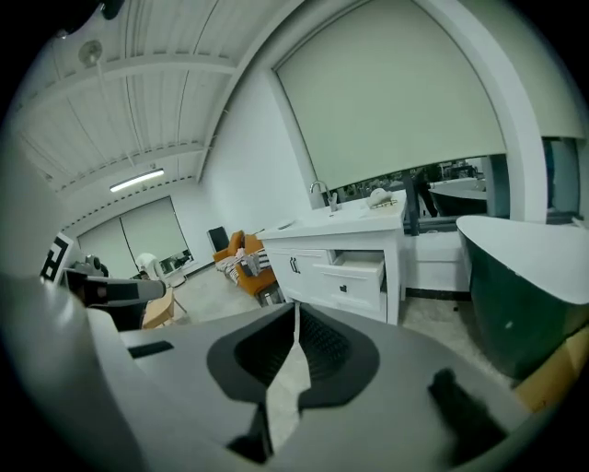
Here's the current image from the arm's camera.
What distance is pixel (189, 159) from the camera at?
2777 millimetres
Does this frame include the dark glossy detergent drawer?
No
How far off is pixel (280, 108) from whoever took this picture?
1086 millimetres
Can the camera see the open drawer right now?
Yes
